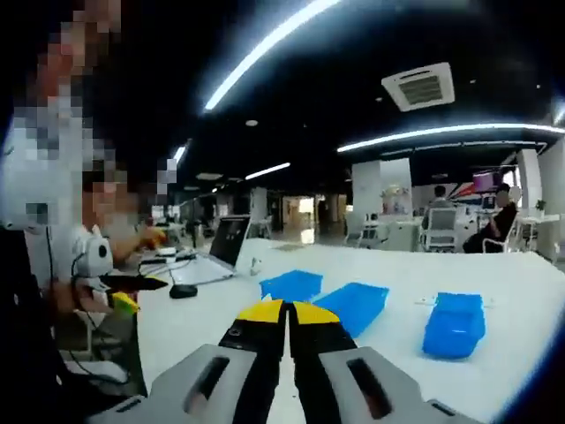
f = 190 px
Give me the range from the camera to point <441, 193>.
Along the camera's viewing axis, point <441, 193> is 195.3 centimeters out.
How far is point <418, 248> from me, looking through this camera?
Seen from the camera, point <418, 248> lies at a depth of 267.8 centimeters.
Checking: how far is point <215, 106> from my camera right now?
Point <215, 106> appears at a camera distance of 222.4 centimeters.
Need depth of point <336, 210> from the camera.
Point <336, 210> lies at roughly 510.5 centimeters from the camera.
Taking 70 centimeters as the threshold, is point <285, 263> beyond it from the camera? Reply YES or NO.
YES
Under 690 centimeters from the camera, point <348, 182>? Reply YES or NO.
YES
